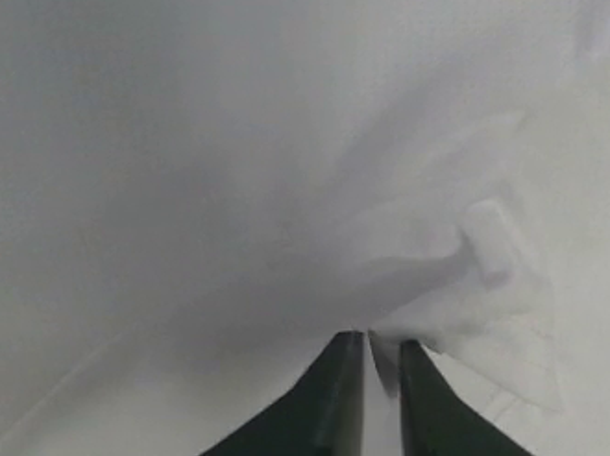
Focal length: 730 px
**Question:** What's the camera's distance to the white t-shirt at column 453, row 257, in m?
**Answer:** It's about 0.153 m away.

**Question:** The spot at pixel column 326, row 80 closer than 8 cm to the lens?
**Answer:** no

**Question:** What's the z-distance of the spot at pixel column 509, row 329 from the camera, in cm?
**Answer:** I'd say 16.5 cm.

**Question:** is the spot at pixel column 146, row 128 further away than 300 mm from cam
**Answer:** no

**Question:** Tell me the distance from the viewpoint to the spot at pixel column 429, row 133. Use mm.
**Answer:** Somewhere near 137 mm.

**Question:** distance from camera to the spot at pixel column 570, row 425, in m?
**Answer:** Depth: 0.187 m.

